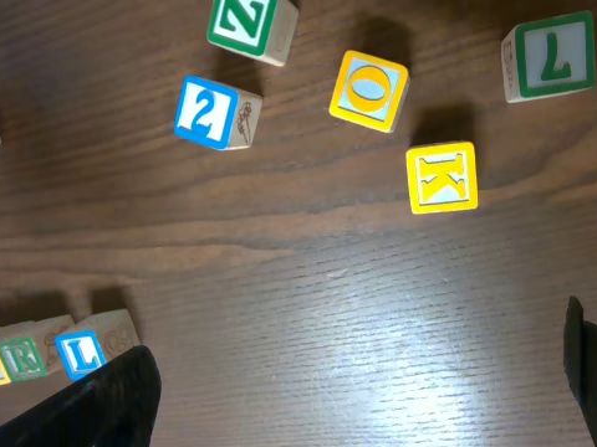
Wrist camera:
**Please check if the yellow block at column 368, row 73's width goes beyond 1.6 cm.**
Yep

